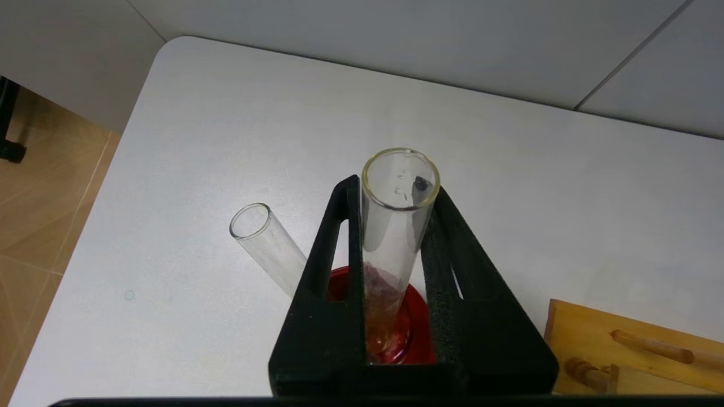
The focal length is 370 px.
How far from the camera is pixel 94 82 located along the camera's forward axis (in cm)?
55.5

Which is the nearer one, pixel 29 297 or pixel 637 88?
pixel 637 88

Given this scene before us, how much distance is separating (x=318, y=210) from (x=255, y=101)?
0.398 ft

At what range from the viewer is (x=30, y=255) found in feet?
3.699

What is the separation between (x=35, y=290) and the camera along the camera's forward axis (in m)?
1.094

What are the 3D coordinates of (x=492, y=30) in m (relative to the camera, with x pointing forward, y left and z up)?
(0.250, -0.093, 0.118)

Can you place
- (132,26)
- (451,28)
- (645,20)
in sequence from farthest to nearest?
(132,26), (451,28), (645,20)

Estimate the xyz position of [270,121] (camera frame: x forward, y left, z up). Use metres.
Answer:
(0.334, 0.081, 0.072)

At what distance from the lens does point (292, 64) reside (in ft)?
1.133

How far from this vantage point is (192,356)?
0.950ft

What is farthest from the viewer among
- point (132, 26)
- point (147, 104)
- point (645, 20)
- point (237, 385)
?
point (132, 26)

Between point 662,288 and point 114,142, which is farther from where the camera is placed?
point 114,142

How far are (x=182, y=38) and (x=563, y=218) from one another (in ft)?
1.282

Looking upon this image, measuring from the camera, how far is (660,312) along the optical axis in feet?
0.883

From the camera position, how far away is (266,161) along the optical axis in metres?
0.325

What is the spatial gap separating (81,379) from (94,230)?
0.123 m

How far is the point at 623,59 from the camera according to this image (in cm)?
24.3

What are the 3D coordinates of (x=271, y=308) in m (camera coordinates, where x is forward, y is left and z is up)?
(0.293, 0.070, -0.087)

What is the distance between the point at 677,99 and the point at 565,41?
105 mm

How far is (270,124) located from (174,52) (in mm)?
131

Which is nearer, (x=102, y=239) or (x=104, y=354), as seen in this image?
(x=104, y=354)

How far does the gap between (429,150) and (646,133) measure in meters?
0.181

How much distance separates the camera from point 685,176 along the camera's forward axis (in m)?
0.291
